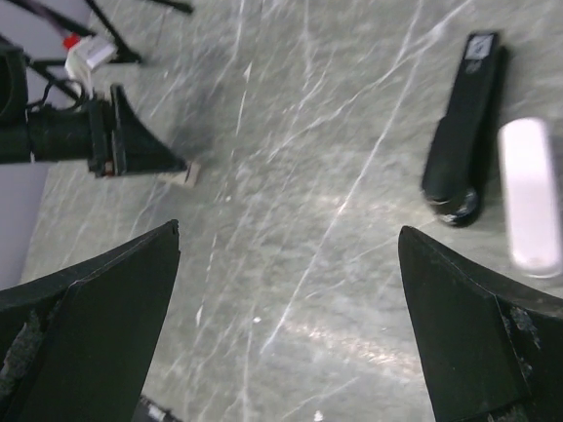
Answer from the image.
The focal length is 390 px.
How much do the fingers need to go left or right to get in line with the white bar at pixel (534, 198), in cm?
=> right 15.1
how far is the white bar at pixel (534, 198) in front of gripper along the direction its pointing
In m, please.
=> 0.067
